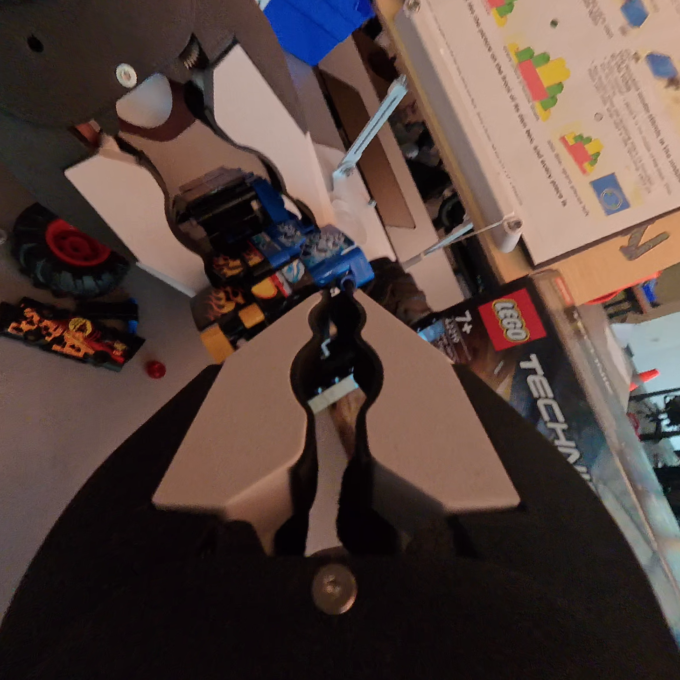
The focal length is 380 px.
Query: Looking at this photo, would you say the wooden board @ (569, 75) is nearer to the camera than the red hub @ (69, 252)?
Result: Nope
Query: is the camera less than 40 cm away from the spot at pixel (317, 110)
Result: Nope
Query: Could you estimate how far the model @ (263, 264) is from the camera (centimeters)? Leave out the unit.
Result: 15.1
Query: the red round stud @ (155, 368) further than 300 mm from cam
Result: Nope
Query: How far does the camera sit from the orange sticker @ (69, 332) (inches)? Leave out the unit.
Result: 8.0
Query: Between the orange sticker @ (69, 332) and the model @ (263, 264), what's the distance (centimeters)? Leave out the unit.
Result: 13.0
